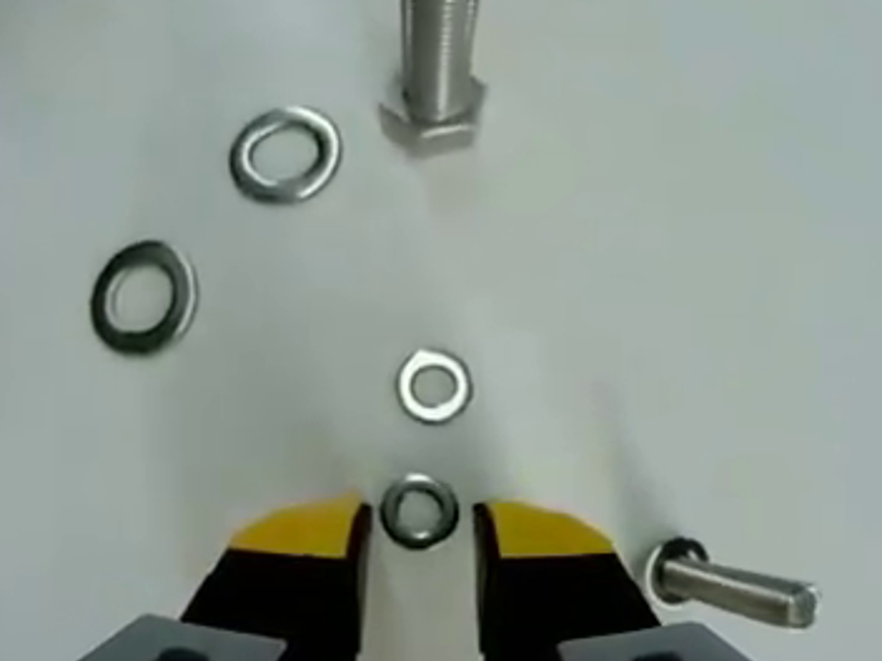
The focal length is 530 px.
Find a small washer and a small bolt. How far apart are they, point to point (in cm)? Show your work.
Small washer: at (432, 384), depth: about 13.5 cm
Small bolt: at (732, 592), depth: about 7.8 cm
Offset across the image: about 6.9 cm
Depth offset = 13.5 - 7.8 = 5.7 cm
Distance = sqrt(offset across the image^2 + depth offset^2) = sqrt(6.9^2 + 5.7^2) = 8.9 cm
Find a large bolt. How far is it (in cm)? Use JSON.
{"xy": [437, 26], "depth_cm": 12.0}
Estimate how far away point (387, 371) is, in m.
0.136
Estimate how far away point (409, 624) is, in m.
0.111
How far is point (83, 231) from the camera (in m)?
0.154
